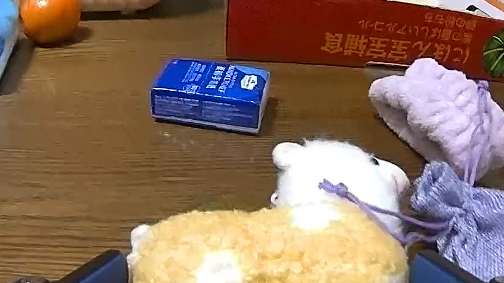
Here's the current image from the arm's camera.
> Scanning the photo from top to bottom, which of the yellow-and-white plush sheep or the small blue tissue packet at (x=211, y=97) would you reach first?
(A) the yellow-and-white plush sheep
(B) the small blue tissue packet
B
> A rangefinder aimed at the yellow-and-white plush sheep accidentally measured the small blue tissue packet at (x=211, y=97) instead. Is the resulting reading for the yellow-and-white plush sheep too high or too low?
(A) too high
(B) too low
A
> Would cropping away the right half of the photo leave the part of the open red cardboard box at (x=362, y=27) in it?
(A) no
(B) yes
A
